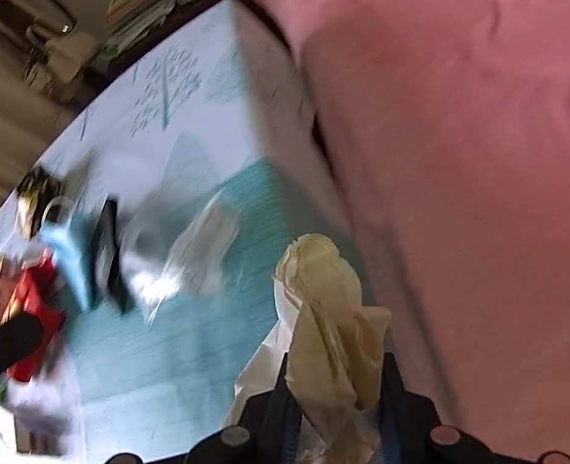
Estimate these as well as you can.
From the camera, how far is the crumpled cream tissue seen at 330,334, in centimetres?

10.2

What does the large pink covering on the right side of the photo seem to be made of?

Fabric

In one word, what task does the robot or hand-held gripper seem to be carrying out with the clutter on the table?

Tidying

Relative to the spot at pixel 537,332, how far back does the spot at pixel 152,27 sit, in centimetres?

62.1

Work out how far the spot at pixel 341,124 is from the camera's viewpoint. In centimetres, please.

38.1

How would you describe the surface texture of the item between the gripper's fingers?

Crumpled and creased

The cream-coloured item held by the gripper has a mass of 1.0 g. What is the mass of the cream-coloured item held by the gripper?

1.0 g

